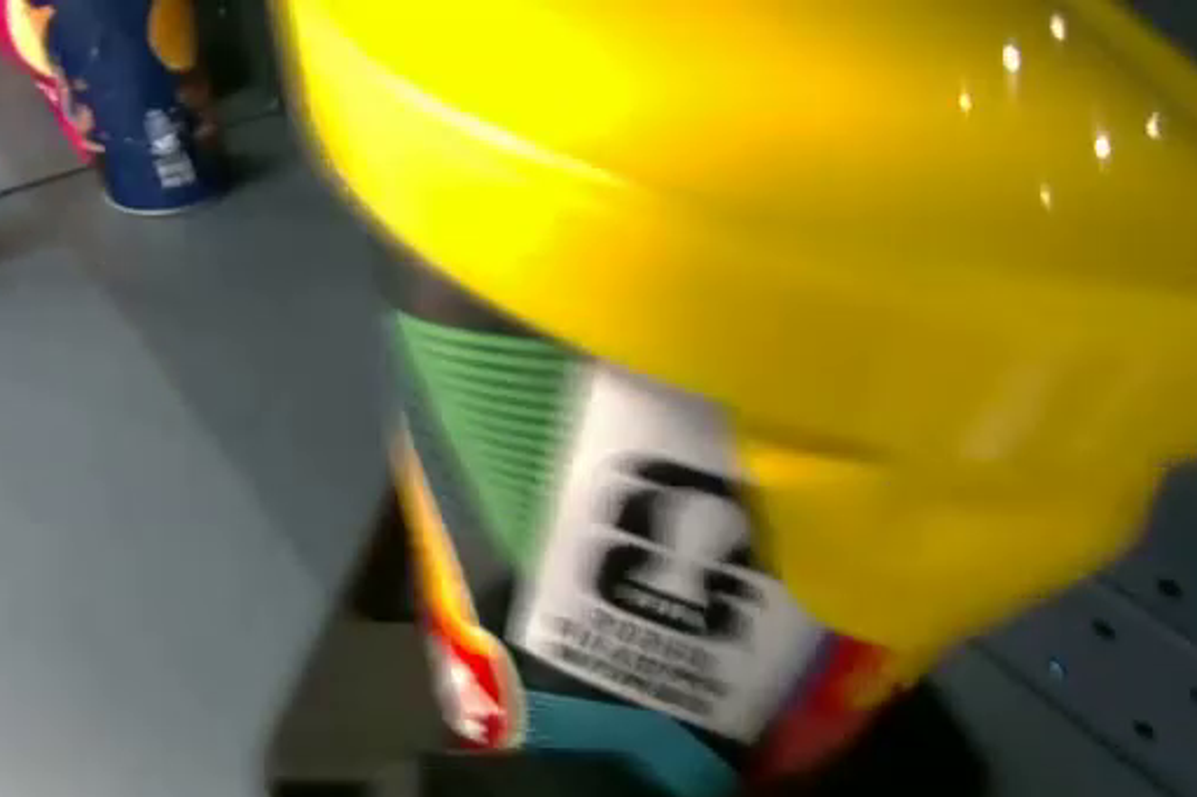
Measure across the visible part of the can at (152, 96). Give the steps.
Real size: about 6.4 cm
Opposite edges: (69, 115), (208, 84)
Size in the image = sqrt((208 - 69)^2 + (115 - 84)^2) = 142 px
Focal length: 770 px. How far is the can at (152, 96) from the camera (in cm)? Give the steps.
Distance = focal length * real size / size in the image = 770 * 6.4 / 142 = 34.7 cm
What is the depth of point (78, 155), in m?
0.430
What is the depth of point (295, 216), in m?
0.404
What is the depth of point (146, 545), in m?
0.265
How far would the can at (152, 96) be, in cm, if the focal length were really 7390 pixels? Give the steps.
Distance = focal length * real size / size in the image = 7390 * 6.4 / 142 = 333.1 cm
